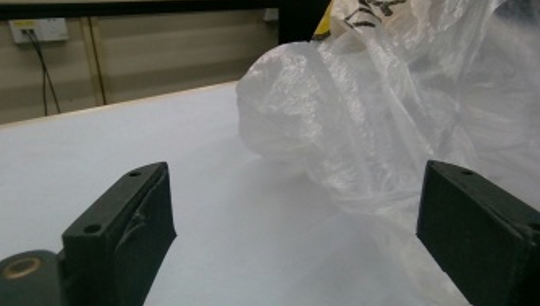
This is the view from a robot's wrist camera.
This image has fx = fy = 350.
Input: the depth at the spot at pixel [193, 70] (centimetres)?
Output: 181.2 centimetres
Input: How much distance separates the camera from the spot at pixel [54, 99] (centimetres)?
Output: 135.0 centimetres
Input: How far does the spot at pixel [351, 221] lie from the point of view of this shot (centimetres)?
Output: 27.2 centimetres
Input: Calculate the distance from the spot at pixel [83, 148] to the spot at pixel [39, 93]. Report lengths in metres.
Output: 1.182 metres
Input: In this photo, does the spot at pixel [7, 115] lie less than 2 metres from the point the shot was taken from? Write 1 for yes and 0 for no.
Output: 1
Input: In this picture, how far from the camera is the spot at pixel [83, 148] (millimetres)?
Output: 361 millimetres
